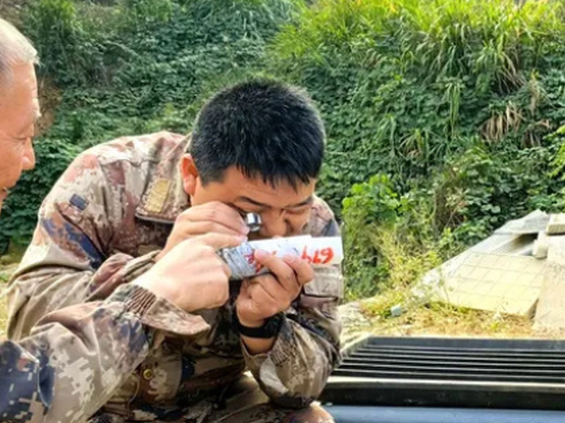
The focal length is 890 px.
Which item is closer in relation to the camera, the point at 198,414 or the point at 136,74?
the point at 198,414

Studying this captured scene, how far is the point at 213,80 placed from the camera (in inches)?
628

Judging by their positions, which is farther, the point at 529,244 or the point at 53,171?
the point at 53,171

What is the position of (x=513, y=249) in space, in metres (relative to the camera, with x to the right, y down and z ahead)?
(1.96, 0.33, 7.55)

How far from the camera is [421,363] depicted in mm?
3147

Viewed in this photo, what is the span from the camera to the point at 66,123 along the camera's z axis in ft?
49.6

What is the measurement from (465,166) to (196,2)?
975 cm

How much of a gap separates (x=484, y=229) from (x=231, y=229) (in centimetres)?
746

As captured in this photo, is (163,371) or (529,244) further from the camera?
(529,244)

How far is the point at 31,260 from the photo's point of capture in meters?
2.29

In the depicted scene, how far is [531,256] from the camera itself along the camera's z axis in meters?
7.14

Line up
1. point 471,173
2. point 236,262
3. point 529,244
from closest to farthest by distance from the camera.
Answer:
point 236,262
point 529,244
point 471,173

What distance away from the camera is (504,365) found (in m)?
3.09

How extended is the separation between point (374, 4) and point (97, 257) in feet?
37.7

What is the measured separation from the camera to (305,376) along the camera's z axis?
7.41 feet

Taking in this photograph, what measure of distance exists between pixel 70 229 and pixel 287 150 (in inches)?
24.5

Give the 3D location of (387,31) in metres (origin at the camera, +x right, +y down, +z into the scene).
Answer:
(1.51, -2.57, 12.87)

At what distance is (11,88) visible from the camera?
1.67 metres

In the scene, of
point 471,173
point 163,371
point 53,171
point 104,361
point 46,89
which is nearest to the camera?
point 104,361

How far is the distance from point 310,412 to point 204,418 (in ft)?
0.97

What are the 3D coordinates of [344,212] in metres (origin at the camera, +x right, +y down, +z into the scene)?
(0.63, 0.01, 9.00)

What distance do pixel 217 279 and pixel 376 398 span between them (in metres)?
1.00

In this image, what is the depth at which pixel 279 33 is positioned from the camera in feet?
52.4
